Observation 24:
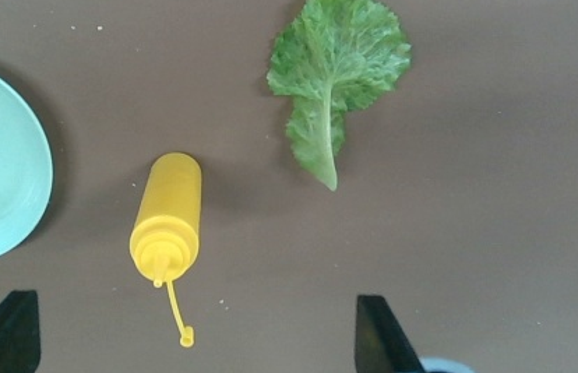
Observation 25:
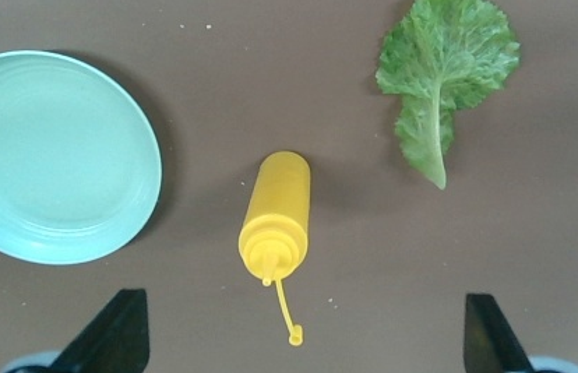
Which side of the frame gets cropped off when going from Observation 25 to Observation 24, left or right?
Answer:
left
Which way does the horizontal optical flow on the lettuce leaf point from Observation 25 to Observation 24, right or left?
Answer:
left
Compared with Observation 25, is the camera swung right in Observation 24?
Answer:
yes
